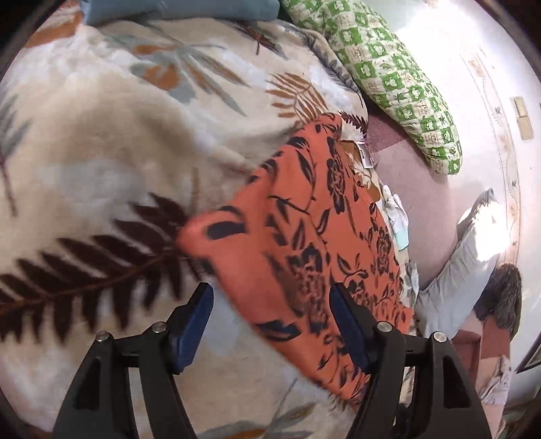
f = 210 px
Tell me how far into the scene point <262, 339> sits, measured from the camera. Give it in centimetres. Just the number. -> 14.6
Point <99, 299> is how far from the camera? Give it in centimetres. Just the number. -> 7.4
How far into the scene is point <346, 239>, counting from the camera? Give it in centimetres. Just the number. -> 21.5
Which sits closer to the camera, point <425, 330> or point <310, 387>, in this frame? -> point <310, 387>
